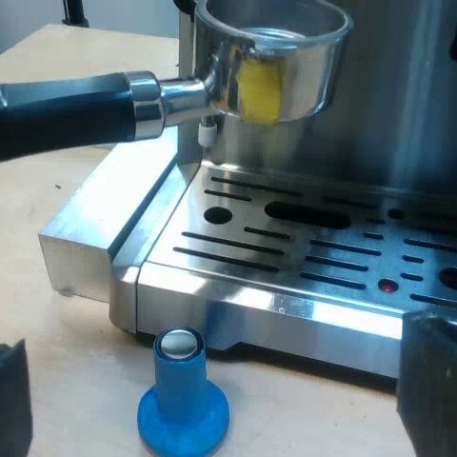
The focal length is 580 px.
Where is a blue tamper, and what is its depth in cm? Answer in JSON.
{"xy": [181, 395], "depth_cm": 29.1}
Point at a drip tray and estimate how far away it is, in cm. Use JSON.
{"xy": [292, 248], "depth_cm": 35.5}
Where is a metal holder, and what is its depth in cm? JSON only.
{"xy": [273, 56], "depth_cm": 20.5}
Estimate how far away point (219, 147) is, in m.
0.419
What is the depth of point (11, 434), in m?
0.094
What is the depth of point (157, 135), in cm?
22.5
